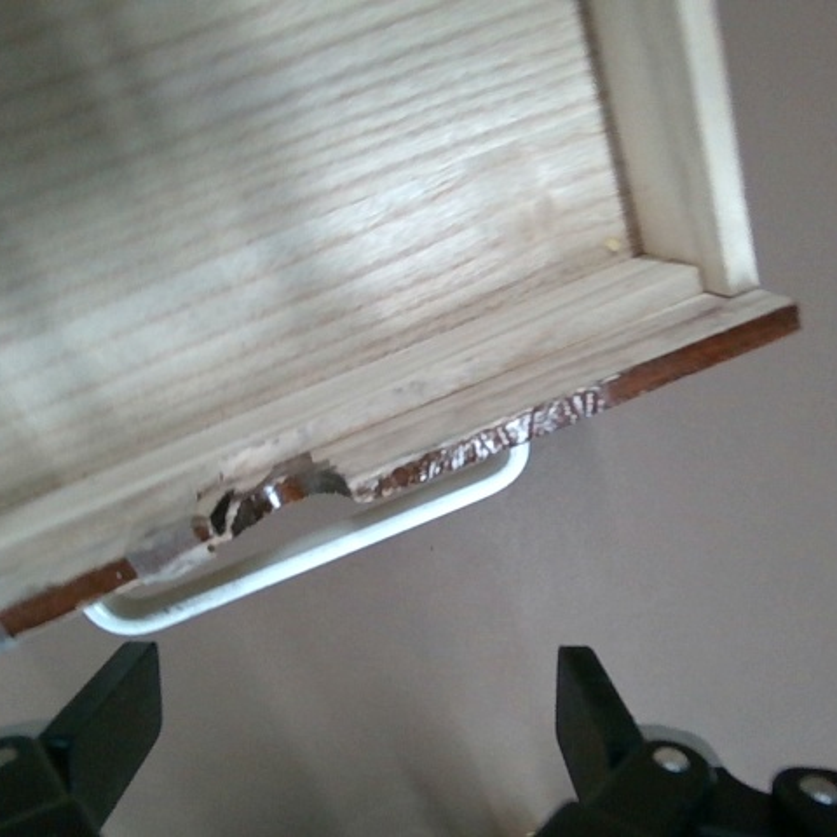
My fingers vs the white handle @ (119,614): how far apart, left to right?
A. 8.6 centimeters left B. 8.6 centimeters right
A
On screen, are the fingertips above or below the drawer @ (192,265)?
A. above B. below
B
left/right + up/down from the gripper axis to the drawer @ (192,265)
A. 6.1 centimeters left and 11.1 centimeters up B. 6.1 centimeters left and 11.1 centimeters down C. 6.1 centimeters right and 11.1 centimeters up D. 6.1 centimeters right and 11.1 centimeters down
A
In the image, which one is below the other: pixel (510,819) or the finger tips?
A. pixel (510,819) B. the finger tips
A
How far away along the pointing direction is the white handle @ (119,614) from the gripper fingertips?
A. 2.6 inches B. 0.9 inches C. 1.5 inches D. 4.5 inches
A
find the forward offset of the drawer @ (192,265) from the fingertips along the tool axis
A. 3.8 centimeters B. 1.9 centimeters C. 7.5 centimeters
C
